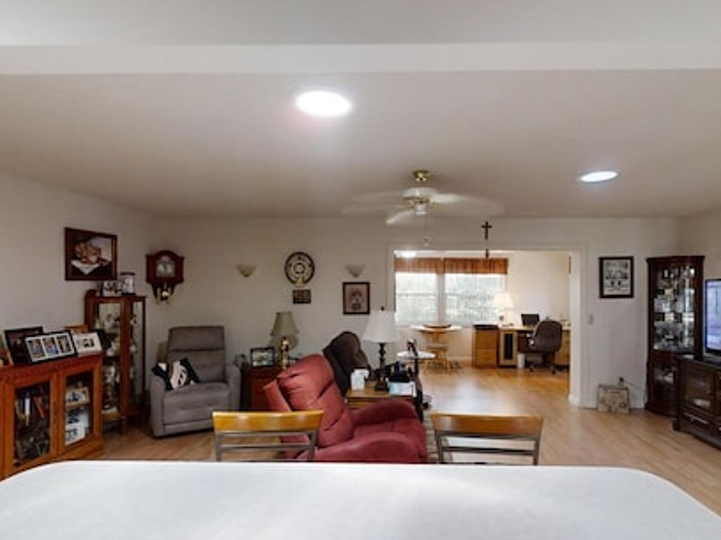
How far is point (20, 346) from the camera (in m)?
3.243
